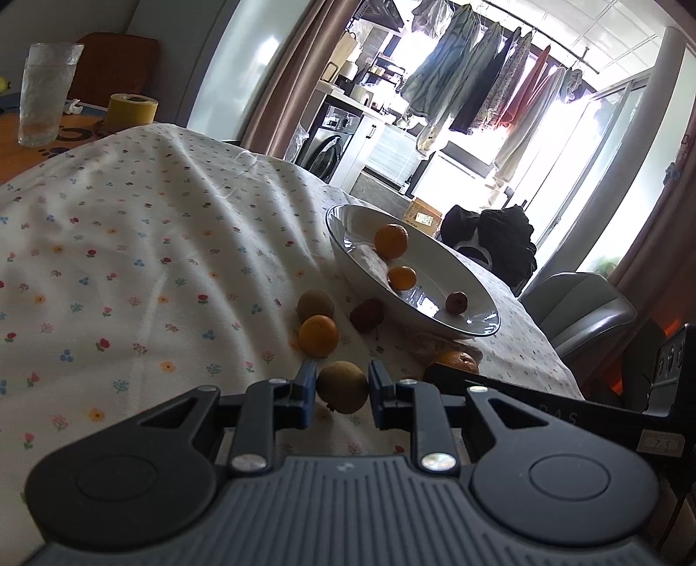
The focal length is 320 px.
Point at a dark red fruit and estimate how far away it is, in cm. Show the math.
Location: (368, 314)
Edges: (353, 325), (383, 305)
Apparent size = sqrt((383 - 353)^2 + (325 - 305)^2) = 36 px
Actual size: about 2.8 cm
Distance from the camera = focal length * actual size / apparent size = 320 * 2.8 / 36 = 24.9 cm
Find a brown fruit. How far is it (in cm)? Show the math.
Location: (314, 305)
Edges: (296, 307), (332, 303)
Apparent size = sqrt((332 - 296)^2 + (307 - 303)^2) = 36 px
Actual size: about 2.4 cm
Distance from the camera = focal length * actual size / apparent size = 320 * 2.4 / 36 = 21.3 cm
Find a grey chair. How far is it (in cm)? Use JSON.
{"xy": [583, 314], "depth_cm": 85.9}
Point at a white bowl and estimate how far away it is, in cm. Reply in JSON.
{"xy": [440, 266], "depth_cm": 38.1}
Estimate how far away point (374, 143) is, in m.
2.530
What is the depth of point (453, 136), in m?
2.307
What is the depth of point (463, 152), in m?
2.365
